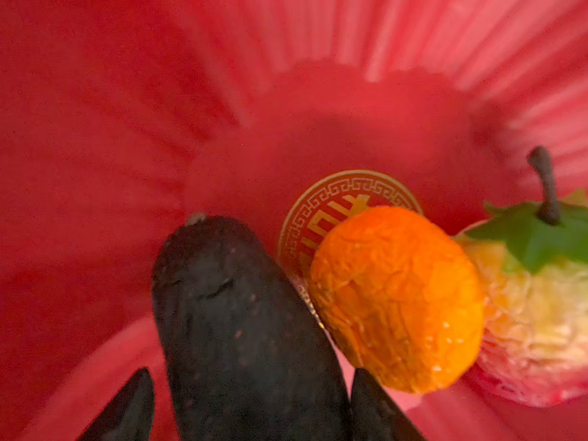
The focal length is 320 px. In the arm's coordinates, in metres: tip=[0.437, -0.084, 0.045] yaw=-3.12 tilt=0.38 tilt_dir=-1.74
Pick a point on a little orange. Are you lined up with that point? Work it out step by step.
Little orange: at (396, 287)
Where the gripper would land: (249, 390)
Gap right in the image: about 0.038 m
Gap up in the image: about 0.031 m
Image right, in the arm's axes = (cos(yaw), sin(yaw)) = (cos(-3.12), sin(-3.12)) = (-1.000, -0.022)
Image up, in the arm's axes = (-sin(yaw), cos(yaw)) = (0.022, -1.000)
Move = gap right * image right + gap up * image up = 0.038 * (-1.000, -0.022) + 0.031 * (0.022, -1.000) = (-0.037, -0.032) m
Target = tip + move = (0.437, -0.084) + (-0.037, -0.032) = (0.400, -0.116) m
Distance to move = sqrt((-0.037)^2 + (-0.032)^2) = 0.049 m
Lined up (within 0.02 m)? 0.049 >= 0.02, so no
